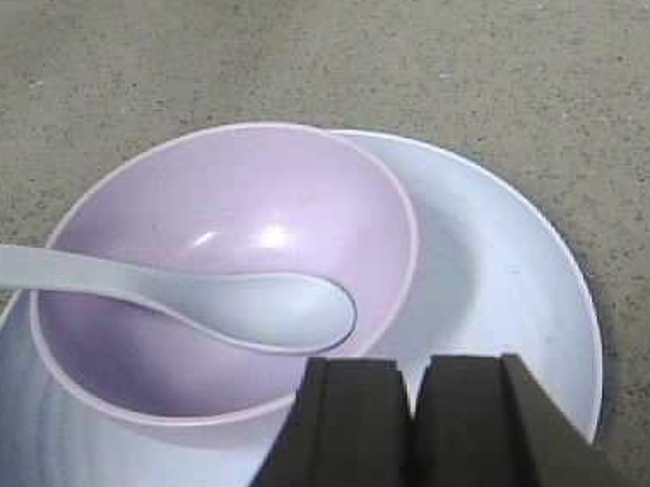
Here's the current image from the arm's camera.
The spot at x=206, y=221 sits 0.36 meters from the camera.
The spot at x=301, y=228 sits 0.36 meters from the camera.
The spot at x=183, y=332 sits 0.34 meters from the camera.
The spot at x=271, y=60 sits 0.47 meters from the camera.
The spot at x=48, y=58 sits 0.50 meters from the camera.
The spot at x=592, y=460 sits 0.09 meters from the camera.
